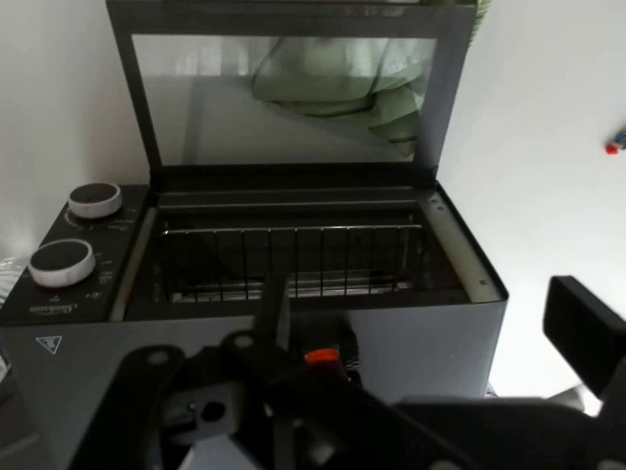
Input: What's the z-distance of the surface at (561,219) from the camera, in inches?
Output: I'd say 22.3 in.
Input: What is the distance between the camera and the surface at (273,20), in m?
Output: Maybe 0.367 m.
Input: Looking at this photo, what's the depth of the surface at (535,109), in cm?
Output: That's 49.5 cm.
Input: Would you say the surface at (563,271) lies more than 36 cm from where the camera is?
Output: yes
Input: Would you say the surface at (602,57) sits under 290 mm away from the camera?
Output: no
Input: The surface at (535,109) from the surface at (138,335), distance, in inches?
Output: Just about 17.2 in.
